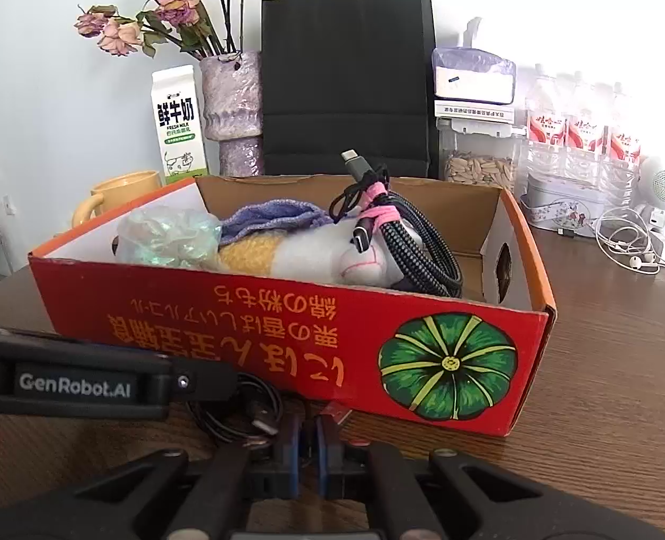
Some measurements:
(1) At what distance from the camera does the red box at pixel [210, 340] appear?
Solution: 195 millimetres
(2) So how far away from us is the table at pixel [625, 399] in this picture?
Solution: 181 millimetres
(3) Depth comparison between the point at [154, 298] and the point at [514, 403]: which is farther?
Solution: The point at [154, 298]
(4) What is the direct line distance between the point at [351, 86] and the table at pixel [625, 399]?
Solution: 486 millimetres
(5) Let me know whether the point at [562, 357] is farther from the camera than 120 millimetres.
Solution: Yes
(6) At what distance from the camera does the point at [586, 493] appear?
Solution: 130 millimetres
